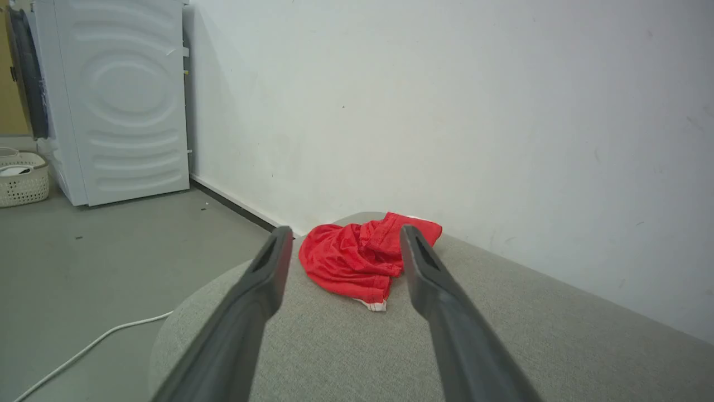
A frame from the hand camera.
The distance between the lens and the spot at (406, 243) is 9.6 cm.
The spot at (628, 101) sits 49.0 cm from the camera.
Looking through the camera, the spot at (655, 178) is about 48.8 cm away.
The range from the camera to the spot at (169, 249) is 100.6 cm.
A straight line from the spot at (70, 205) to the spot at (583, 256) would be 184.8 cm long.
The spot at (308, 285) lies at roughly 37.3 cm from the camera.
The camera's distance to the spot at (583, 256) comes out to 58.1 cm.
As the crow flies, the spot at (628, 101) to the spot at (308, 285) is 65.5 cm.
